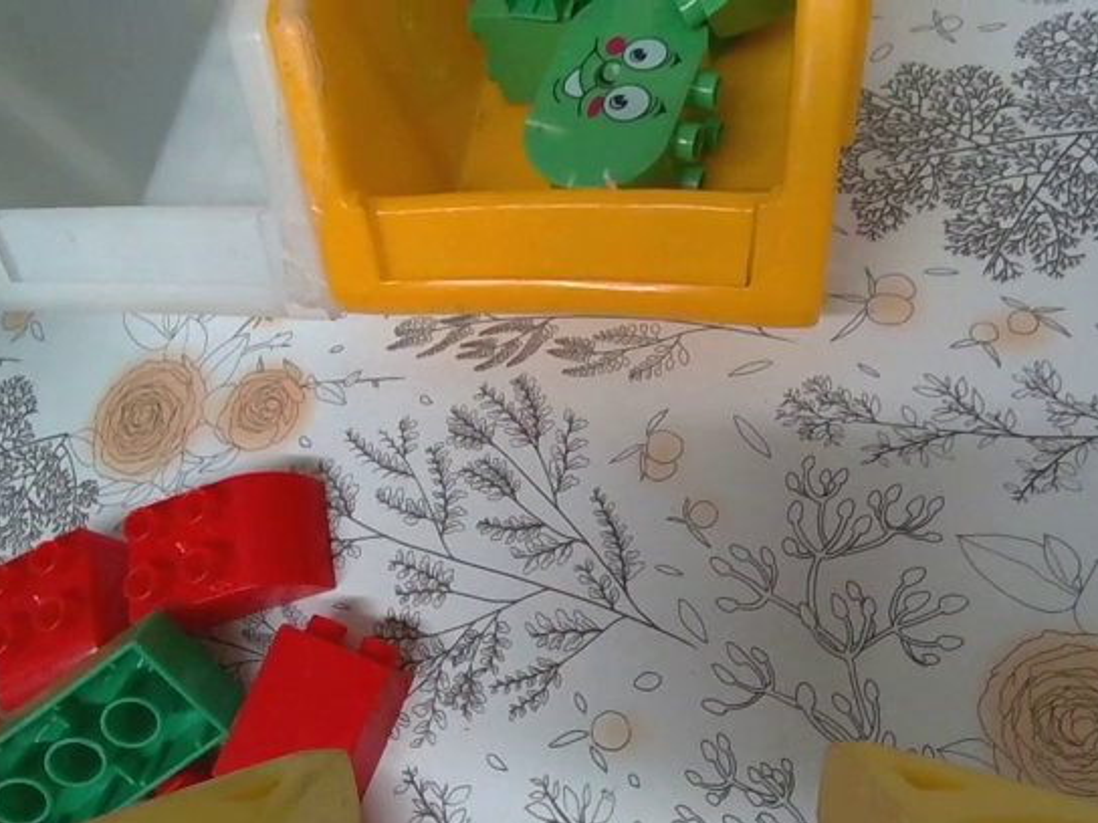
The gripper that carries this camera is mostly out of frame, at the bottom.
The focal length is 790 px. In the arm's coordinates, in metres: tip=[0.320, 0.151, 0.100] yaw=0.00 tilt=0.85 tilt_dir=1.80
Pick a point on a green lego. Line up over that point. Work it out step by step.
Green lego: at (620, 120)
Where the gripper would land: (683, 792)
Error right in the picture ~ -0.001 m
Error up in the picture ~ 0.152 m
Picture right, in the arm's axes = (cos(yaw), sin(yaw)) = (cos(0.00), sin(0.00)) = (1.000, 0.000)
Picture up, in the arm's axes = (-sin(yaw), cos(yaw)) = (0.000, 1.000)
Move = error right * picture right + error up * picture up = -0.001 * (1.000, 0.000) + 0.152 * (0.000, 1.000) = (-0.001, 0.152) m
Goal = tip + move = (0.320, 0.151) + (-0.001, 0.152) = (0.319, 0.303) m
Length of the move = sqrt((-0.001)**2 + 0.152**2) = 0.152 m
Lined up already (within 0.02 m)? 0.152 >= 0.02, so no
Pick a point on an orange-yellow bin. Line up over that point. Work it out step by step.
Orange-yellow bin: at (436, 212)
Where the gripper would land: (683, 792)
Error right in the picture ~ -0.043 m
Error up in the picture ~ 0.125 m
Picture right, in the arm's axes = (cos(yaw), sin(yaw)) = (cos(0.00), sin(0.00)) = (1.000, 0.000)
Picture up, in the arm's axes = (-sin(yaw), cos(yaw)) = (0.000, 1.000)
Move = error right * picture right + error up * picture up = -0.043 * (1.000, 0.000) + 0.125 * (0.000, 1.000) = (-0.043, 0.125) m
Goal = tip + move = (0.320, 0.151) + (-0.043, 0.125) = (0.277, 0.276) m
Length of the move = sqrt((-0.043)**2 + 0.125**2) = 0.132 m
Lined up already (within 0.02 m)? 0.132 >= 0.02, so no
